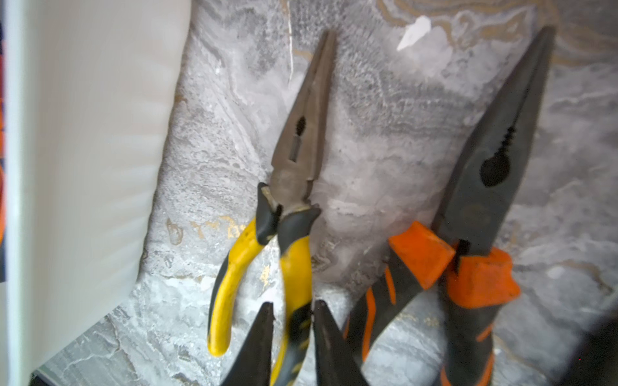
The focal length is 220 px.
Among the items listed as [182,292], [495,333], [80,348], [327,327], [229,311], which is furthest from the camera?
[80,348]

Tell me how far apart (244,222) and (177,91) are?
7.6 centimetres

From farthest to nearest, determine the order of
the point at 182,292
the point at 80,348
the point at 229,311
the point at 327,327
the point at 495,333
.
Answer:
the point at 80,348, the point at 182,292, the point at 229,311, the point at 495,333, the point at 327,327

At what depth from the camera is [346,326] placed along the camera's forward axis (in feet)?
0.332

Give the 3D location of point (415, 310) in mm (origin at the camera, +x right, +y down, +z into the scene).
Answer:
(49, 51, 105)

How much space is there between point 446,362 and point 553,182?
0.079 meters

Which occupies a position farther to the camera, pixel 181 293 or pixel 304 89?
pixel 181 293

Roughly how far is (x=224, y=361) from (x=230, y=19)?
0.613 feet

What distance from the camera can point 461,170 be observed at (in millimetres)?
80

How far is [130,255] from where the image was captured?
0.425 ft

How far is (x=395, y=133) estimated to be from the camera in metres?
0.093

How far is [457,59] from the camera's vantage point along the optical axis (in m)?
0.084

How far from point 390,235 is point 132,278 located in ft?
0.544

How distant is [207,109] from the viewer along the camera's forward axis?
0.367 feet

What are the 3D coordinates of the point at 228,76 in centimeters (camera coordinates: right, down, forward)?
(-4.0, -5.4, 10.6)

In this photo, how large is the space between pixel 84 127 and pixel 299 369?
0.127 m

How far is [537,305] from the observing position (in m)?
0.093

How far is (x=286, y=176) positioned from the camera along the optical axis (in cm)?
9.2

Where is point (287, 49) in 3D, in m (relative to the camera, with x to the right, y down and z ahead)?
(-0.010, -0.060, 0.097)

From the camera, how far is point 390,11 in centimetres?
8.5

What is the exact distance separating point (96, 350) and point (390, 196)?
0.872 ft

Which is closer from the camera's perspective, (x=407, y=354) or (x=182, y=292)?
(x=407, y=354)

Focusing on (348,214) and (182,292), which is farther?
(182,292)
